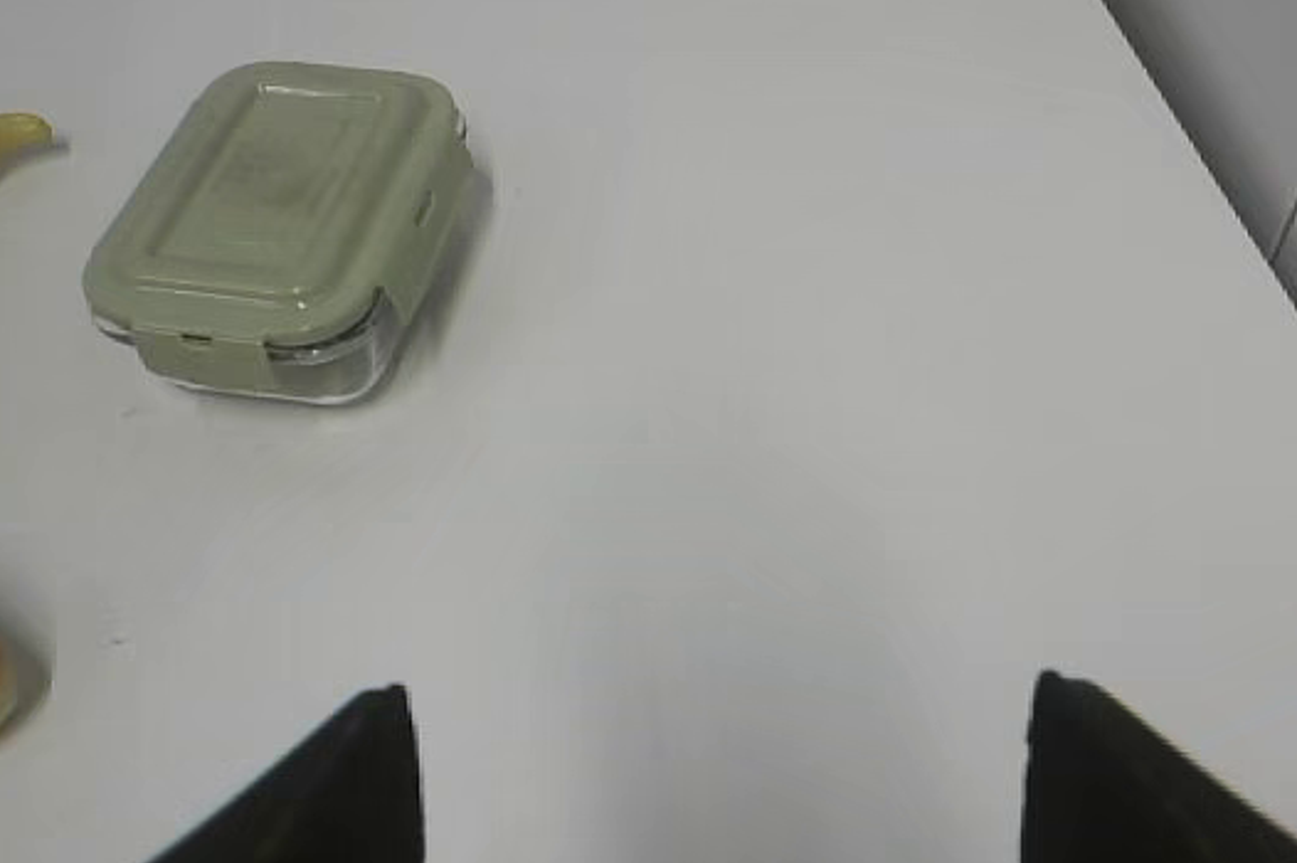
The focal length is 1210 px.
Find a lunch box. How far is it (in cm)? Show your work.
Pixel: (284, 225)
Edges: (158, 156), (429, 297)
Size in the image = √((429 − 158)² + (297 − 156)²) = 305 px
True size ≈ 10.8 cm
Distance = focal length × true size / size in the image = 1210 × 10.8 / 305 = 42.8 cm
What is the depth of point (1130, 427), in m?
0.423
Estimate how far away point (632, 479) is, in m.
0.412
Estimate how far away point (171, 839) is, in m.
0.339
